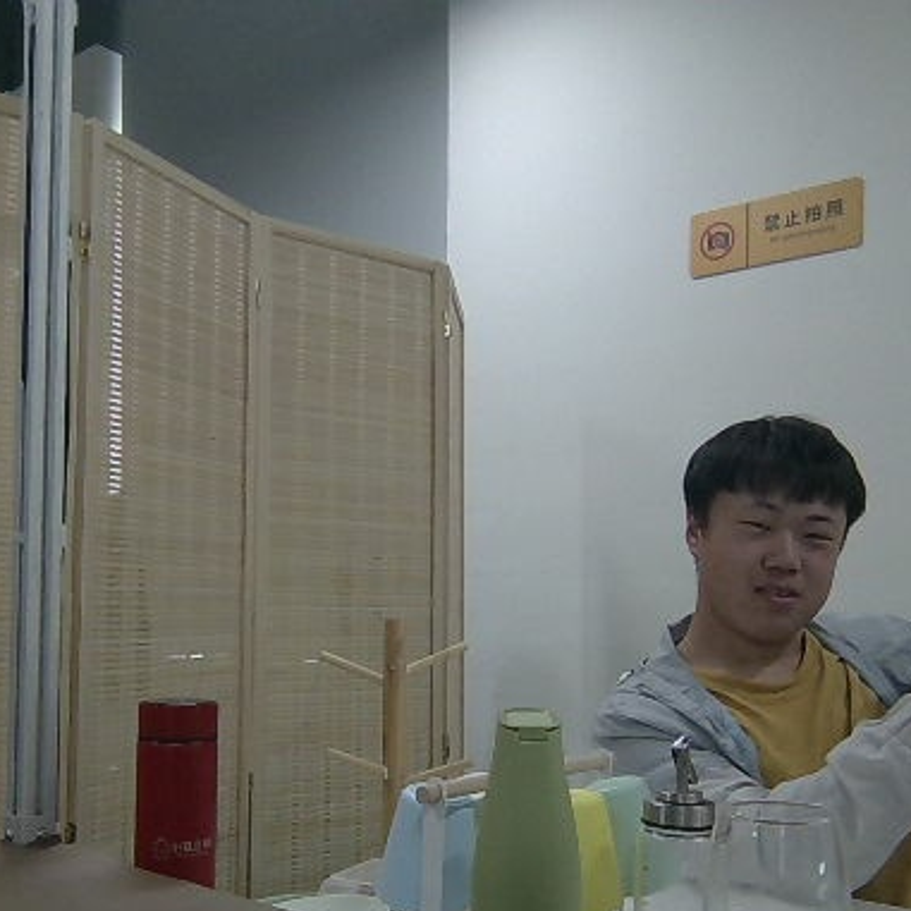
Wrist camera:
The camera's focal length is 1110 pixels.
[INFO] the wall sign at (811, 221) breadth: 0.15 m.
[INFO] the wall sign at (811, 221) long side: 0.38 m.
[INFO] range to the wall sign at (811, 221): 2.43 m.
